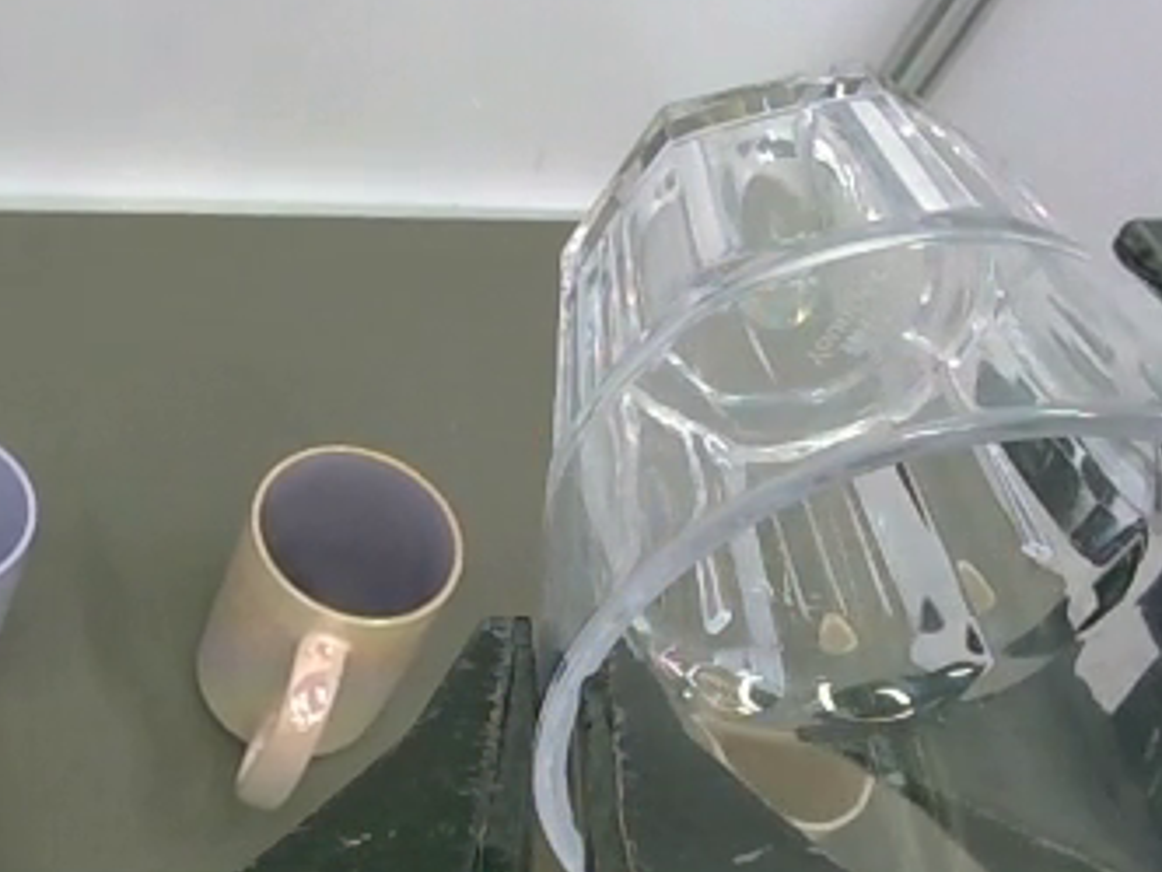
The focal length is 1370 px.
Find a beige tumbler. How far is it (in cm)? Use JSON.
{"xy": [358, 537], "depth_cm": 58.6}
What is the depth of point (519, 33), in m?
0.819
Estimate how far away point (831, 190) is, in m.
0.159
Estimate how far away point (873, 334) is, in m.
0.135
